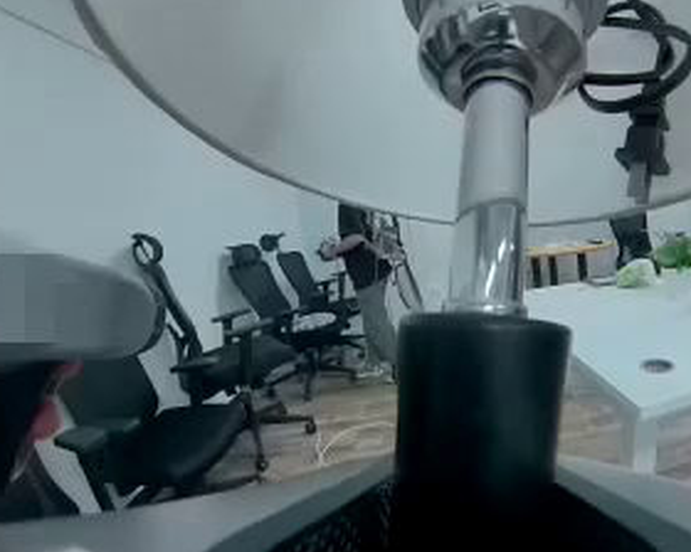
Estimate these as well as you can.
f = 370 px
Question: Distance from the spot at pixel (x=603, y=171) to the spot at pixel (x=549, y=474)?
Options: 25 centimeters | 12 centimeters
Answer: 12 centimeters

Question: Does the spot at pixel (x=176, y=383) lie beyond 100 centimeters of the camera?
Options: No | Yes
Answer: Yes

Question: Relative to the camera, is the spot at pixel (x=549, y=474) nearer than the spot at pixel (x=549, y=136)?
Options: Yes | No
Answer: Yes

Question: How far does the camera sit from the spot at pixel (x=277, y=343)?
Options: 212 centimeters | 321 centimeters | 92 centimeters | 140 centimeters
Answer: 212 centimeters

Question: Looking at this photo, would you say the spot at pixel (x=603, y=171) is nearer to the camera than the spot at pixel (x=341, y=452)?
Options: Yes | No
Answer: Yes

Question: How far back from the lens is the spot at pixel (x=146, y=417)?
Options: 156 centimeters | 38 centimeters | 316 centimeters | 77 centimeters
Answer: 156 centimeters

